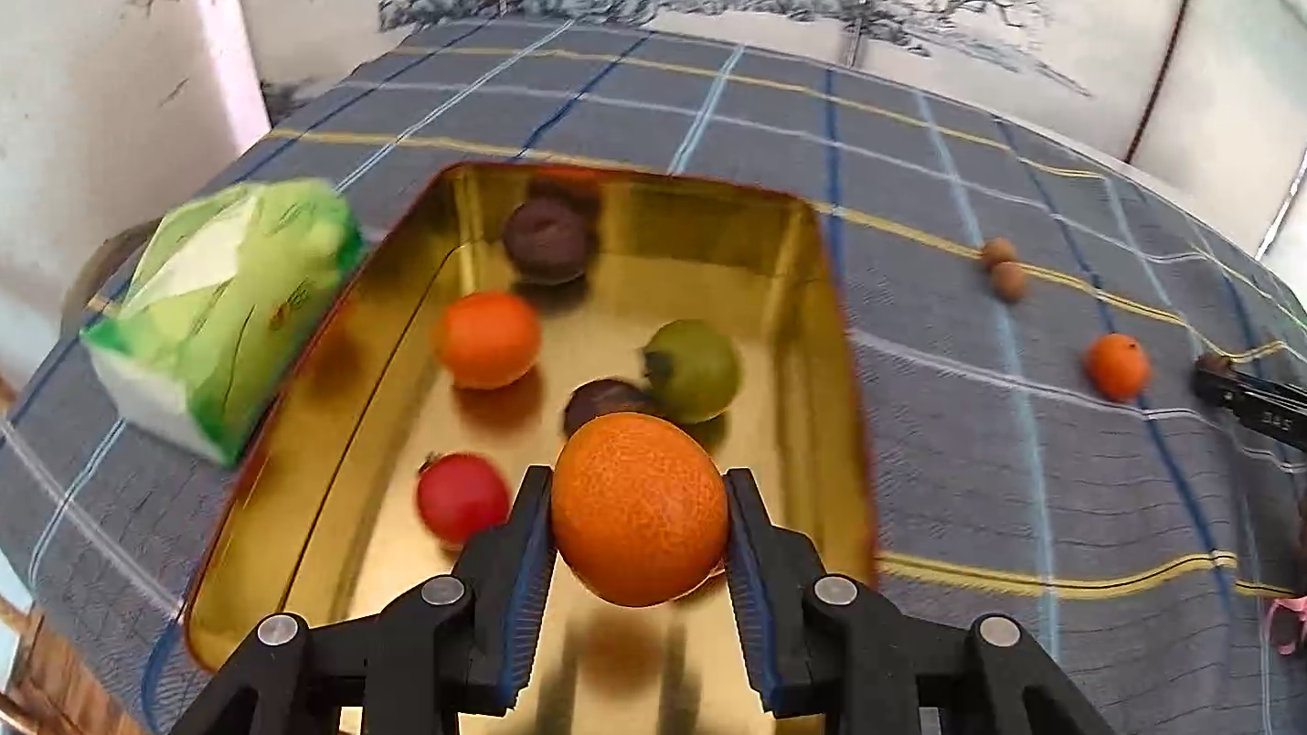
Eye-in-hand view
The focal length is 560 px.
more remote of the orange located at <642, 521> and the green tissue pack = green tissue pack
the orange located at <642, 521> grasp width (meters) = 0.033
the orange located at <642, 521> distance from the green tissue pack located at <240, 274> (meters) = 0.184
